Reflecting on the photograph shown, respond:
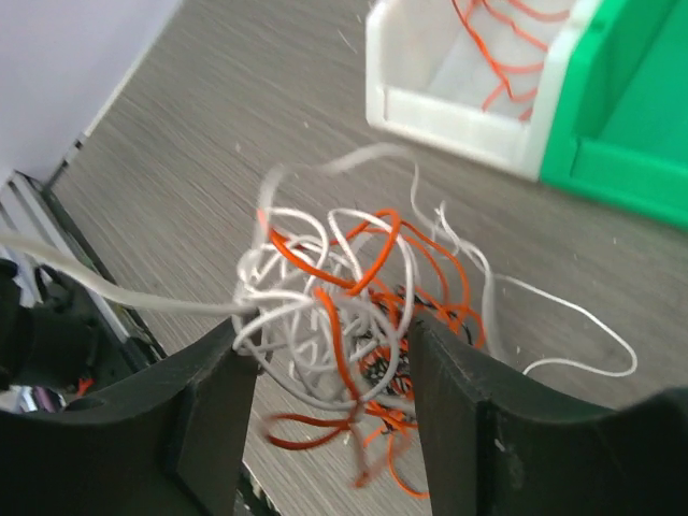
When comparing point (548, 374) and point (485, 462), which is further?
point (548, 374)

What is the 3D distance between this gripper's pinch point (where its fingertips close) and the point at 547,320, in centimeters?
15.7

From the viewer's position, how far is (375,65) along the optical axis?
0.287m

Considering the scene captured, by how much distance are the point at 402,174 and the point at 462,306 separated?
0.106 metres

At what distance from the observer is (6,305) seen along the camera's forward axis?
1.059 feet

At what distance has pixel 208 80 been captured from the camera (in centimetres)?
46.1

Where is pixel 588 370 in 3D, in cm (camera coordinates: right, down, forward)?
(12.6, 5.8, 23.9)

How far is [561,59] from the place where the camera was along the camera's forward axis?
0.215 m

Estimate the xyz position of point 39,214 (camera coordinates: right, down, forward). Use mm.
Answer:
(-349, -50, 527)

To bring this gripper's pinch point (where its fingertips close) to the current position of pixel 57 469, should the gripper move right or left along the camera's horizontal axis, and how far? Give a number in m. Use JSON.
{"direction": "left", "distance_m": 0.025}

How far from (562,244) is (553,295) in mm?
30

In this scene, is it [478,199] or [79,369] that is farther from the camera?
[79,369]

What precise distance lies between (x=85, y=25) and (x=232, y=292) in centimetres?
42.3

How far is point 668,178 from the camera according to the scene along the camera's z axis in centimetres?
21.0

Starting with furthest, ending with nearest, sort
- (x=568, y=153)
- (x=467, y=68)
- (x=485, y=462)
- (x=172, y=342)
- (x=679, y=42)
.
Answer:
1. (x=172, y=342)
2. (x=467, y=68)
3. (x=679, y=42)
4. (x=568, y=153)
5. (x=485, y=462)

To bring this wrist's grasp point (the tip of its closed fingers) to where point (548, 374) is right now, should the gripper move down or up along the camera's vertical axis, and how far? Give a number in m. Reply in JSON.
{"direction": "down", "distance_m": 0.042}

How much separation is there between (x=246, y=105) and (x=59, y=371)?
27.4 centimetres

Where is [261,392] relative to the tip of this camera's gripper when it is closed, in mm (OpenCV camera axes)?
(-53, 74, 174)

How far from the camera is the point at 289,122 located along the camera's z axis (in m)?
0.391

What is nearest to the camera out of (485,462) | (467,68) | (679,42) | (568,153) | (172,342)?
(485,462)

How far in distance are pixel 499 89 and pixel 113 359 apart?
1.196 ft

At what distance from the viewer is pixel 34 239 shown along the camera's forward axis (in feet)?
1.693

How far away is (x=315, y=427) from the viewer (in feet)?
0.975

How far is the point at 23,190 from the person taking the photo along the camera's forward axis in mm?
560

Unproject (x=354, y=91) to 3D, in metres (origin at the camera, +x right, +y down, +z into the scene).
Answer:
(0.008, -0.131, 0.368)

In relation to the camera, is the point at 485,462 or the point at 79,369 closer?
the point at 485,462

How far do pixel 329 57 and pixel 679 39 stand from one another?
0.802ft
